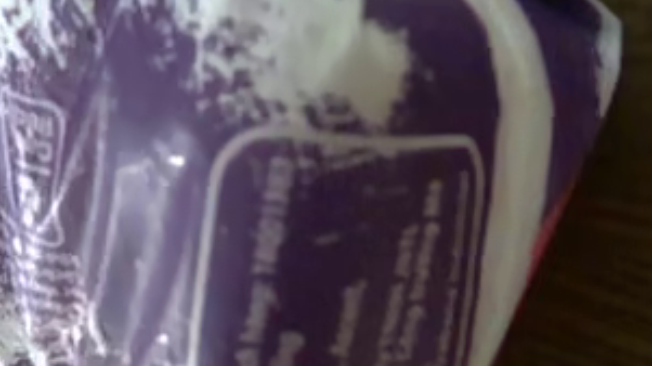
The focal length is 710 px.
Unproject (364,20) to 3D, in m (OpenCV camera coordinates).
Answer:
(0.002, -0.010, 0.047)

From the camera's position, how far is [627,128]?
0.242 ft

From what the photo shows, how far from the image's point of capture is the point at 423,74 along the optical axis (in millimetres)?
48

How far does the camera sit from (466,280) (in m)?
0.054

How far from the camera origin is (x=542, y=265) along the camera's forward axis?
0.268 ft

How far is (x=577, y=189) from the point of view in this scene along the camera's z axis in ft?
0.256

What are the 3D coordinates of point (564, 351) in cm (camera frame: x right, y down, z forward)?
(2.6, 1.9, 8.1)

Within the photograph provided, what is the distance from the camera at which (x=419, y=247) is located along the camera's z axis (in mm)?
51

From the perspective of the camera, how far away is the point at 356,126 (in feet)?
0.156

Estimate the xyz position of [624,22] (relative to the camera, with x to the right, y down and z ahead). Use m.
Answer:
(0.028, -0.015, 0.073)

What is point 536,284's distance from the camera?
0.271 feet

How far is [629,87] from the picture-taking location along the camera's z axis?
2.88 inches

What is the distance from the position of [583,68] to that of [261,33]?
2.5 centimetres

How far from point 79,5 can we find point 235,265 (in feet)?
0.090
